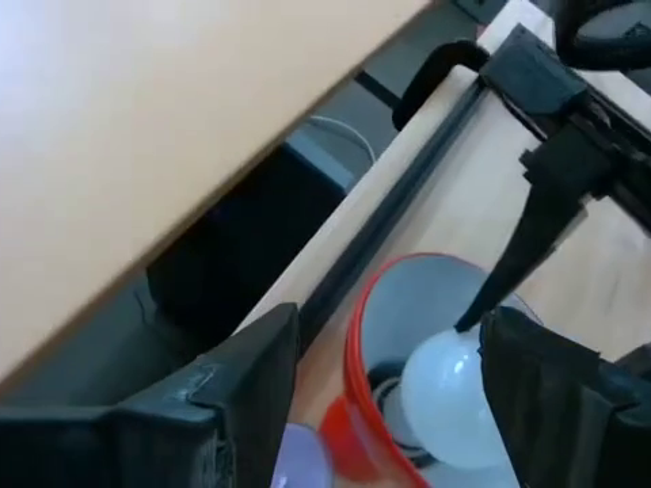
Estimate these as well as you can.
**Question:** farther from camera: the spot at (79, 152) or the spot at (475, 399)?
[a] the spot at (475, 399)
[b] the spot at (79, 152)
**Answer:** b

**Question:** What depth would a depth sensor at the camera report for the spot at (334, 244)?
[a] 152.5 cm
[b] 31.8 cm
[c] 69.6 cm
[d] 14.5 cm
**Answer:** b

**Question:** Distance from camera to the spot at (503, 153) minus distance to the spot at (525, 357): what is it?
[a] 34.5 cm
[b] 63.9 cm
**Answer:** a

